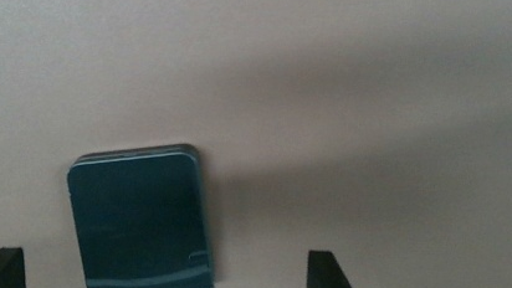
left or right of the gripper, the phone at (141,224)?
left
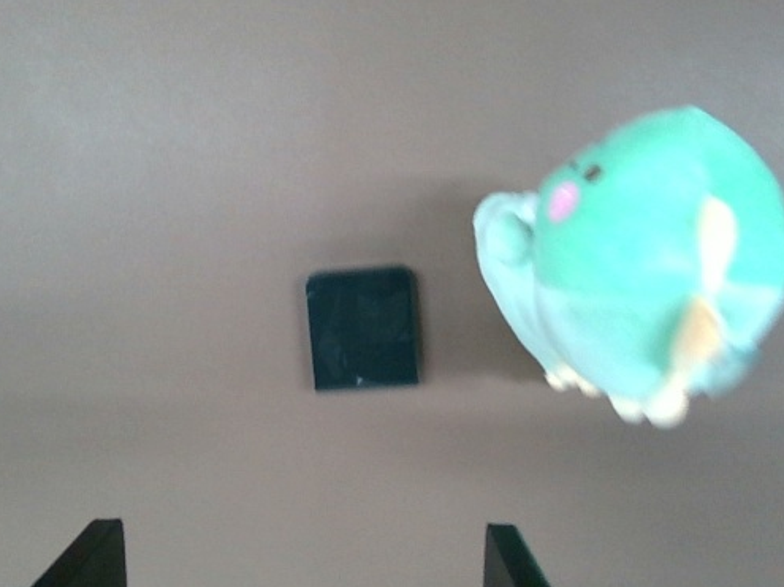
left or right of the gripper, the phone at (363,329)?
right
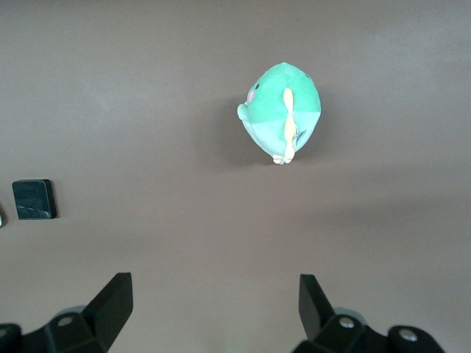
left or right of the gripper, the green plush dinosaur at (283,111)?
right
